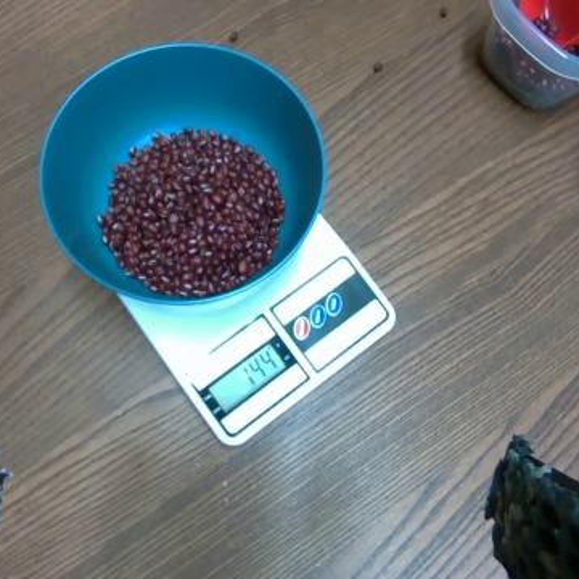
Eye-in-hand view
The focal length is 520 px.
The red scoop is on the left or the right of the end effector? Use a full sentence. With the gripper as reference, the red scoop sits to the right.
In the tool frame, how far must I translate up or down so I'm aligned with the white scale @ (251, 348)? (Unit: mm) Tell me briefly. Move 121 millimeters down.
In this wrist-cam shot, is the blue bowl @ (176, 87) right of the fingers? Nope
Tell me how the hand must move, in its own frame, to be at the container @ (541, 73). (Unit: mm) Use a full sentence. The gripper should go 215 millimeters to the right, 49 millimeters up and 342 millimeters forward.
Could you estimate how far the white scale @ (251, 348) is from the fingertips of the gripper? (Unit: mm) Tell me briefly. The white scale lies roughly 264 millimeters from the fingertips.
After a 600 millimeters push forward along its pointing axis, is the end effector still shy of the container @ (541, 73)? Nope
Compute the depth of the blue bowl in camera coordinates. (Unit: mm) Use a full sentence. From the viewpoint of this photo, the blue bowl is 349 millimeters away.
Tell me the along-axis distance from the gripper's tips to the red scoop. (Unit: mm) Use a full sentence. In the pointing direction, the distance still to close between the jaws and the red scoop is 363 millimeters.
